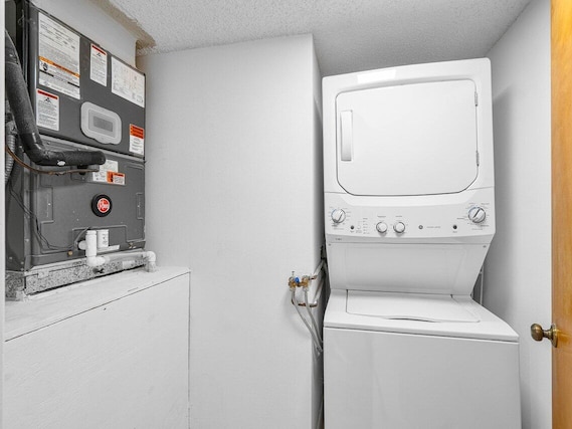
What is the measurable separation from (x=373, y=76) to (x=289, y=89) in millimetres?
451

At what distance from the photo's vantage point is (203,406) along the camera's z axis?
1.63m

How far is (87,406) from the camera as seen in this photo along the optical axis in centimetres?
103

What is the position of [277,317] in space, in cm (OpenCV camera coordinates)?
(-4, 57, 155)

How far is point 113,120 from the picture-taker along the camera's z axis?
1.44 metres

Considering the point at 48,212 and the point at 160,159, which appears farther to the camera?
the point at 160,159

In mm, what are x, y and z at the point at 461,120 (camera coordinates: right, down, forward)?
(866, -465, 1379)

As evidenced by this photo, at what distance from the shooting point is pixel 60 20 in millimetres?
1217

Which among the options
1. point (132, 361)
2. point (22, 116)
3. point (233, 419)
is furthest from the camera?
point (233, 419)

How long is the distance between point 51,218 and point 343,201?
1.31 m

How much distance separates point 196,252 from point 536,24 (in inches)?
81.4

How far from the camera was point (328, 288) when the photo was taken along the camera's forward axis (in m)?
2.18

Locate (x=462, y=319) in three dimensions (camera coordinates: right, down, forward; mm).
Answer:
(824, 492, 1304)

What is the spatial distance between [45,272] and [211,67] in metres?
1.33

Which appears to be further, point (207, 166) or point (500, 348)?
point (207, 166)

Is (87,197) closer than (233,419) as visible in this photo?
Yes

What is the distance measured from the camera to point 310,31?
5.10ft

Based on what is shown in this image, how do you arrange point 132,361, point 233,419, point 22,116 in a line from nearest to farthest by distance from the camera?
1. point 22,116
2. point 132,361
3. point 233,419

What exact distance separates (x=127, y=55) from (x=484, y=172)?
1.98 meters

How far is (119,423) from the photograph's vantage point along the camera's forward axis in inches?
45.4

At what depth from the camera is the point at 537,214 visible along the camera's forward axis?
1327 mm

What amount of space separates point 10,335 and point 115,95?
115cm

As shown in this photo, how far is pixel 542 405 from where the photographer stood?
128cm
